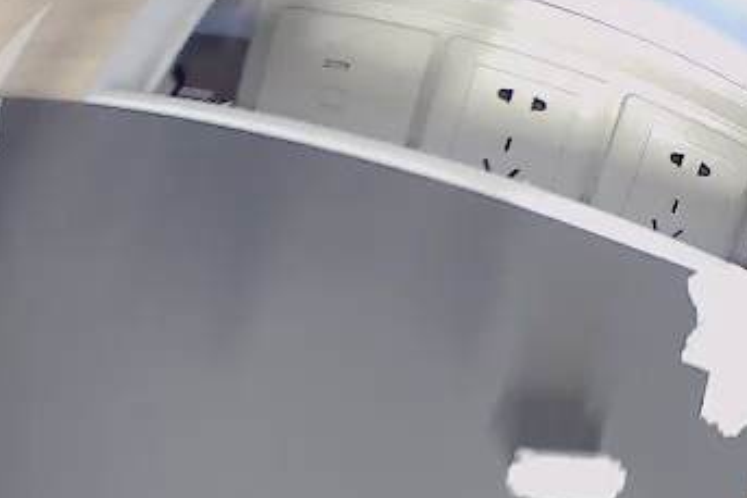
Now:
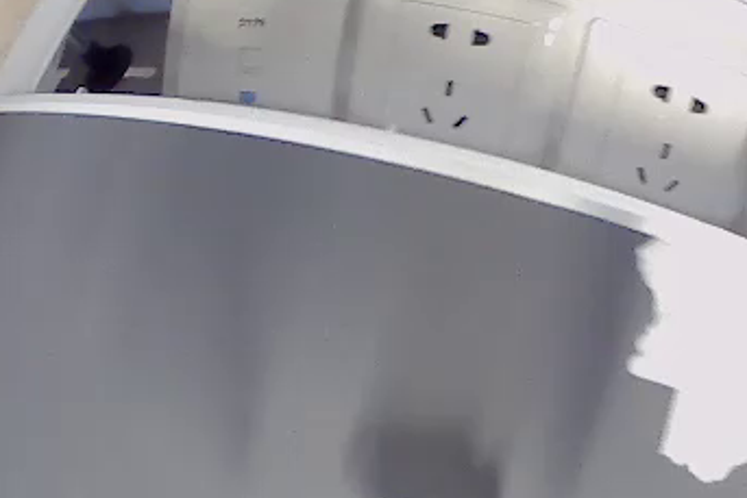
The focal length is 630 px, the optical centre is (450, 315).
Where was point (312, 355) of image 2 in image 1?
[475, 342]
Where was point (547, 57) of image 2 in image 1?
[590, 123]
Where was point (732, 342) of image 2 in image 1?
[742, 342]
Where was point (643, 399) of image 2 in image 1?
[688, 376]
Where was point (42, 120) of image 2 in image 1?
[187, 126]
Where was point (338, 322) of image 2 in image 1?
[495, 319]
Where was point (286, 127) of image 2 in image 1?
[450, 174]
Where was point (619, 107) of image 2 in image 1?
[642, 169]
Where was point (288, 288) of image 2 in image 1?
[457, 293]
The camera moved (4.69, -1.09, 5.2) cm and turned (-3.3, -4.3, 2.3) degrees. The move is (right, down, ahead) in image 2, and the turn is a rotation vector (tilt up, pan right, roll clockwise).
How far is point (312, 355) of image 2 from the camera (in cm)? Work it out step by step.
Same point in image 1: (475, 342)
Lens distortion: small
Without the rotation = (475, 342) rotated by (3.3, 4.3, -2.3) degrees = (523, 304)
Parallax in x = 523 - 312 = 211 px
Pixels from centre = 523 - 450 = 73 px
Depth = (focal length * move right - pixels from centre * move ahead) / parallax = (630 * 4.69 - 73 * 5.2) / 211 = (2954.7 - 379.6) / 211 = 2575.1 / 211 = 12.2 cm
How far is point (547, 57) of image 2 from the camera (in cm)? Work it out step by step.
Same point in image 1: (590, 123)
Lens distortion: too large to triangulate
Estimated depth ≈ 22.2 cm
